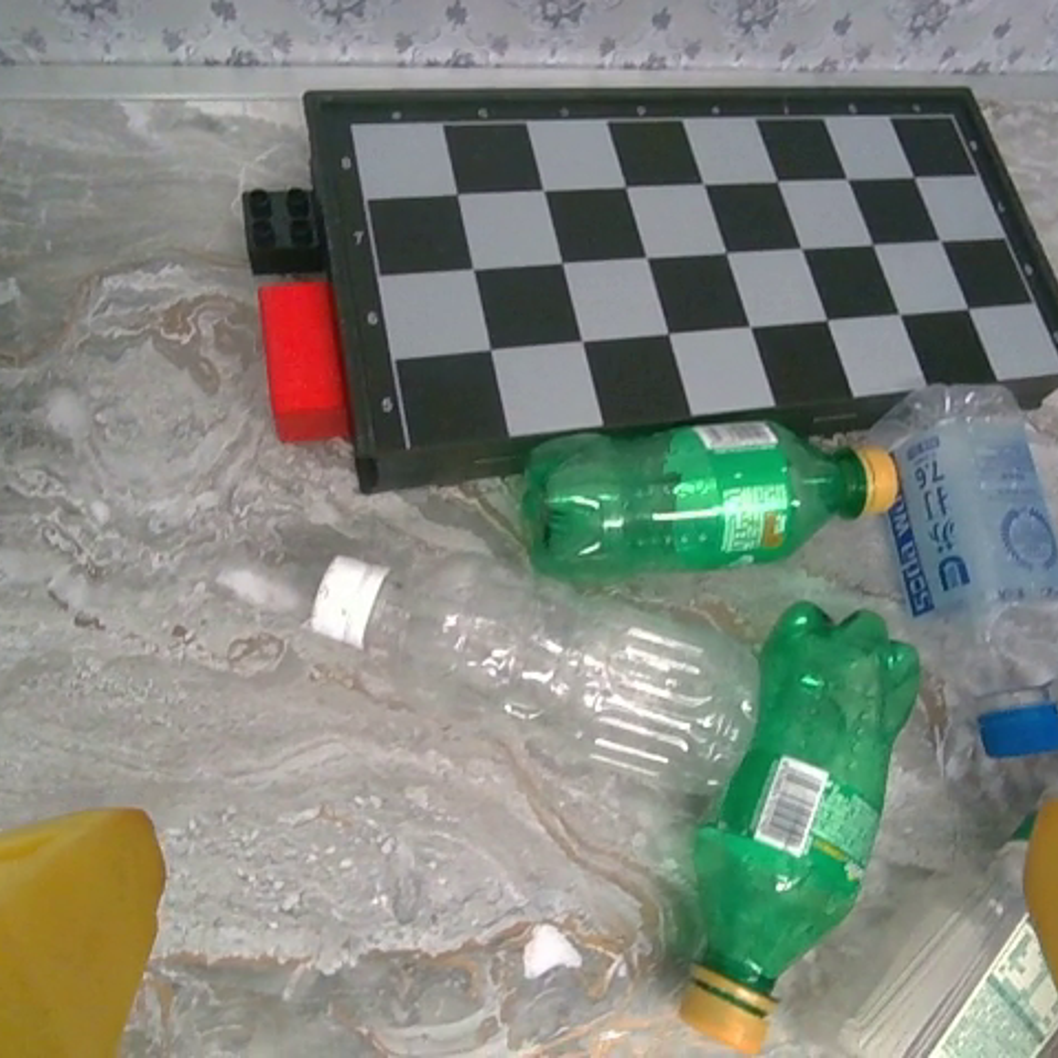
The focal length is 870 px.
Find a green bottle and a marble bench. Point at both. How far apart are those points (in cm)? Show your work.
Green bottle: at (688, 497), depth ≈ 33.5 cm
Marble bench: at (126, 552), depth ≈ 34.1 cm
Gap in the image plane ≈ 22.3 cm
Depth gap = 34.1 - 33.5 = 0.6 cm
Straight-line distance = √(gap in the image plane² + depth gap²) = √(22.3² + 0.6²) = 22.3 cm
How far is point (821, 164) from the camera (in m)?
0.433
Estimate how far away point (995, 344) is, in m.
0.416
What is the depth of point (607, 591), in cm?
37.7
